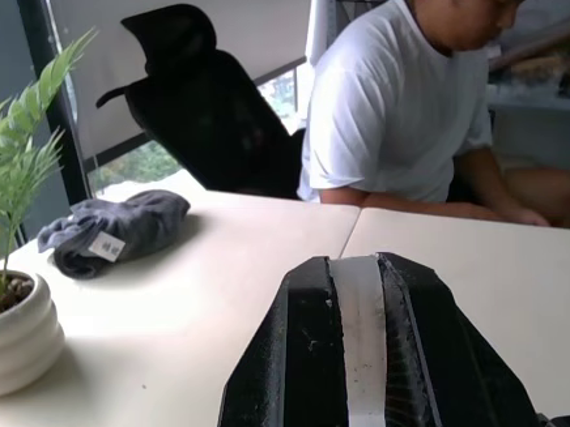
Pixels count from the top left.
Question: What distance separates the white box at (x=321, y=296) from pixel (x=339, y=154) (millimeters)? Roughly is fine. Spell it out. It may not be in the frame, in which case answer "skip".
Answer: skip

